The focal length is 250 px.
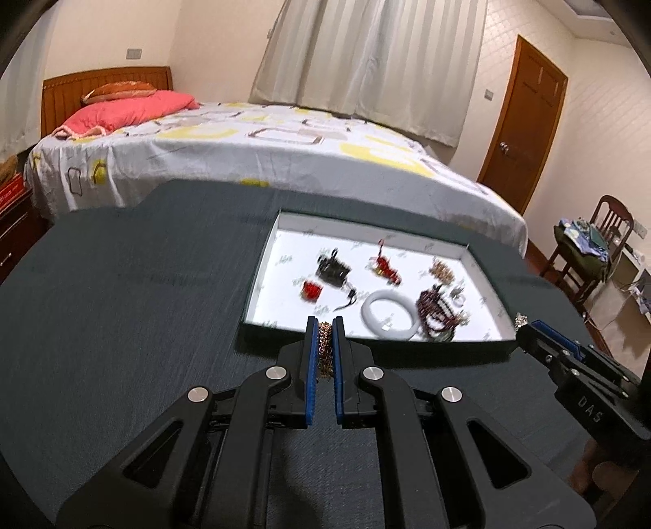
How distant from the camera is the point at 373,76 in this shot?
1.446 metres

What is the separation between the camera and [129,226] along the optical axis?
1.007ft

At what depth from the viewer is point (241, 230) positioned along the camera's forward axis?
0.353m

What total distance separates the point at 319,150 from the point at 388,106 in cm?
141.3

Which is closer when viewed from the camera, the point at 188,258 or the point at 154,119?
the point at 188,258

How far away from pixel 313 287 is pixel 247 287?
0.072 m

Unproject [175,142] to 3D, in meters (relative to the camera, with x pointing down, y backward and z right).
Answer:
(-0.318, -0.518, -0.397)

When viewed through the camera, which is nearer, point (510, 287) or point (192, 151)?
point (510, 287)

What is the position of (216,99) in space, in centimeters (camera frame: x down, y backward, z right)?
(-132.5, -157.5, -88.9)

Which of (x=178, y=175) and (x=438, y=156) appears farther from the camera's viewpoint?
(x=438, y=156)

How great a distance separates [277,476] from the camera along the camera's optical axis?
0.419 ft

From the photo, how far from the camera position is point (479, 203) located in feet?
1.915

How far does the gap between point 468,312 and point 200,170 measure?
0.638 metres

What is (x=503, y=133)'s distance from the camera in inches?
63.68

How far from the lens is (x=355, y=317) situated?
0.265 m

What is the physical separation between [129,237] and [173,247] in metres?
0.087

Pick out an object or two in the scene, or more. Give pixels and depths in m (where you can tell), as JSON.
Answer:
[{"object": "dark cloth table", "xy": [122, 305], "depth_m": 0.202}, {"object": "dark green tray", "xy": [366, 340]}, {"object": "bed", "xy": [244, 155], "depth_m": 0.540}, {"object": "white bangle", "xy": [389, 314]}, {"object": "wooden chair", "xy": [603, 201]}]

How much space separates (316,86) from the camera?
1.486 meters
